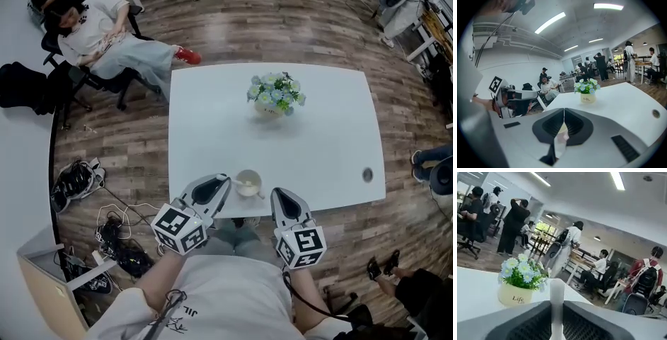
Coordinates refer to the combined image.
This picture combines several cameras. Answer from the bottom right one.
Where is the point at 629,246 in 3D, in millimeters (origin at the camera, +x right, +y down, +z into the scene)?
(2453, -318, 3951)

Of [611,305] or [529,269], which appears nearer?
[529,269]

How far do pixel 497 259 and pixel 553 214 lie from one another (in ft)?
11.390

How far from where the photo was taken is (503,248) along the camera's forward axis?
279.8 cm

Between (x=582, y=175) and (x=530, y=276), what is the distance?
15.697 ft

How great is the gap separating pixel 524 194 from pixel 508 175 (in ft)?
3.684

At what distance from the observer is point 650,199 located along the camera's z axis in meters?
2.948

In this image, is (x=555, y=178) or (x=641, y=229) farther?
(x=555, y=178)

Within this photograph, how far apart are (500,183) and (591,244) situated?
4511 millimetres

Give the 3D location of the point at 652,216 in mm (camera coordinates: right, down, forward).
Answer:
(2743, -1149, 2955)

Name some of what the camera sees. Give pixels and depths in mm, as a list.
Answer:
- white toothbrush [555,314]: 103 mm

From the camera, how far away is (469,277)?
38.0 cm

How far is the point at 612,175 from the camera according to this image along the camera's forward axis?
6.970ft

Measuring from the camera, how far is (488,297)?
352mm

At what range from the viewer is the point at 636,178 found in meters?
2.646

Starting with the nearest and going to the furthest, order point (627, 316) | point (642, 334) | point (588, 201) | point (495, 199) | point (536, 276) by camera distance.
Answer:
point (642, 334) → point (627, 316) → point (536, 276) → point (495, 199) → point (588, 201)

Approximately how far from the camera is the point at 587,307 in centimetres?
9.8

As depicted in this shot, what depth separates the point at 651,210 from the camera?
2.972 metres
